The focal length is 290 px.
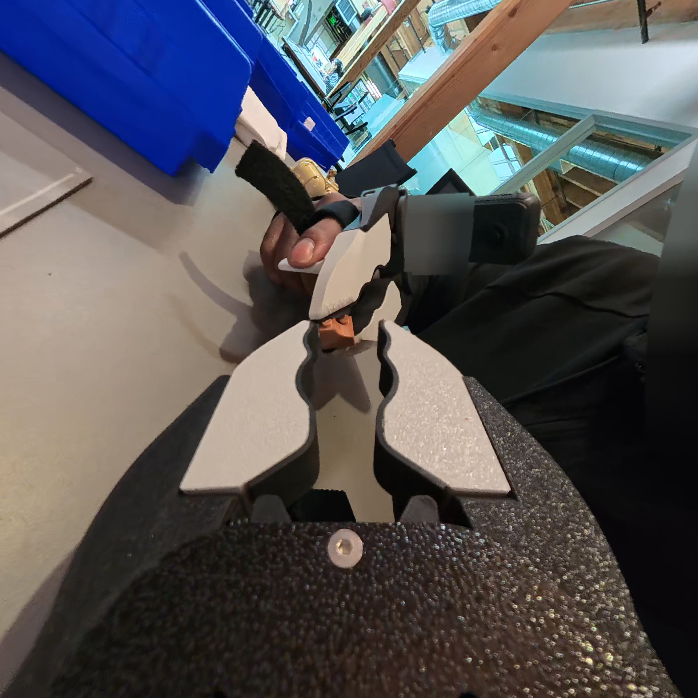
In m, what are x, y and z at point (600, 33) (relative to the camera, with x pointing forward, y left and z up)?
(2.677, -2.301, 2.883)

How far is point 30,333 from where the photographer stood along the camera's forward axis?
0.112 metres

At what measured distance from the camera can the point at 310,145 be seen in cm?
71.4

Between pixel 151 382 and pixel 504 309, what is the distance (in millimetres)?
361

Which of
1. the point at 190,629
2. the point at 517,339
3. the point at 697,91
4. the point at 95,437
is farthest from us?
the point at 697,91

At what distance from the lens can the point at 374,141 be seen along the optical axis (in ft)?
5.026

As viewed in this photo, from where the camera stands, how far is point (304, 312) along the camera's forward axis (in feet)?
0.916

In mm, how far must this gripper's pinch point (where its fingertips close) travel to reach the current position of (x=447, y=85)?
1746

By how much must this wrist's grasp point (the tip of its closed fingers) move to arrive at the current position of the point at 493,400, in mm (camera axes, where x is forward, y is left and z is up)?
(-58, -43, -26)

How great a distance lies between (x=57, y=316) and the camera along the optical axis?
122mm

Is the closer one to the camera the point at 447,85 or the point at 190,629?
the point at 190,629

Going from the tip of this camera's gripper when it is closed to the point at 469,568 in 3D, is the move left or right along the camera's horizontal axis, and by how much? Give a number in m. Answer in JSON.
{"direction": "right", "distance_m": 0.020}

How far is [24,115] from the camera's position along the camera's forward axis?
0.160 metres

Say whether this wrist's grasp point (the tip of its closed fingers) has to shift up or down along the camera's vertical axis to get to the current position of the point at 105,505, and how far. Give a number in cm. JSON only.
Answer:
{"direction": "down", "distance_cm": 4.2}

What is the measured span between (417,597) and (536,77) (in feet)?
14.978

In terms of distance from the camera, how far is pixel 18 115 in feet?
0.518

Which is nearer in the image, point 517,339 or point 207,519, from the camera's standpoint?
point 207,519

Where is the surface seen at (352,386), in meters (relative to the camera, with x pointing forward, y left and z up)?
(0.275, -0.004, -0.035)

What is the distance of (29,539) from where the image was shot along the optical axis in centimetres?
8.6

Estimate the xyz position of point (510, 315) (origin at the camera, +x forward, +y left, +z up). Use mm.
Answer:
(346, -191, 39)

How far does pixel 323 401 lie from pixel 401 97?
642.3 centimetres

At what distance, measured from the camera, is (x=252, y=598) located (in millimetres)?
43

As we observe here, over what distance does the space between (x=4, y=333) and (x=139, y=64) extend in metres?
0.181

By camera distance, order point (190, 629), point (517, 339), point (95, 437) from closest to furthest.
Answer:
point (190, 629), point (95, 437), point (517, 339)

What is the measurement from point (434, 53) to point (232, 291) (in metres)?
6.437

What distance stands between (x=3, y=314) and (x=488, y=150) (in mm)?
5405

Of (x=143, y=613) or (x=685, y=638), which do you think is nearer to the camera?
(x=143, y=613)
